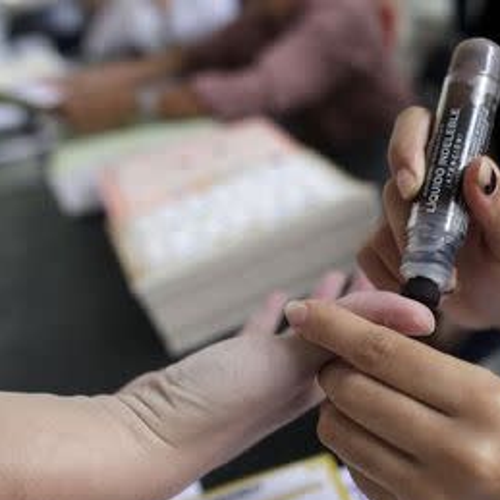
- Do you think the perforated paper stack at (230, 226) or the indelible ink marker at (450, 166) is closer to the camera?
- The indelible ink marker
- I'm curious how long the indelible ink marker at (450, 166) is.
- 12.1 cm
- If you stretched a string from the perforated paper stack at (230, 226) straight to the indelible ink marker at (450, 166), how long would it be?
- 23.0 cm
